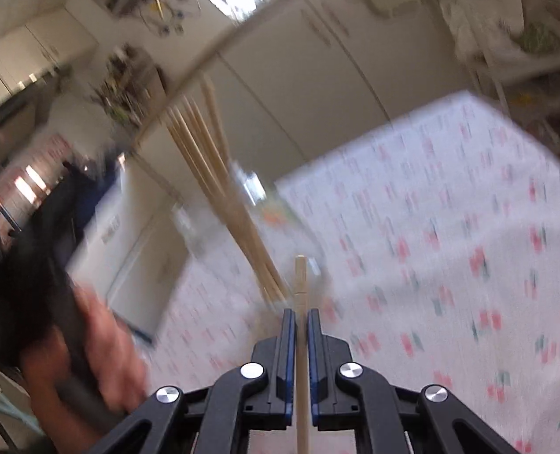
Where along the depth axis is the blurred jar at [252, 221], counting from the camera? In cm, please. Roughly 19.3 cm
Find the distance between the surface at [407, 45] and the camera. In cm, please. Roughly 63.0 cm
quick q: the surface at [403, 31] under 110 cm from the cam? Yes
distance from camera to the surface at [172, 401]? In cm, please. Roughly 5.9 cm
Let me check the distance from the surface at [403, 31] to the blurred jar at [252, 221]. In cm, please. Roughly 81.9 cm
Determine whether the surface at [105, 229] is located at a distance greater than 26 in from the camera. Yes
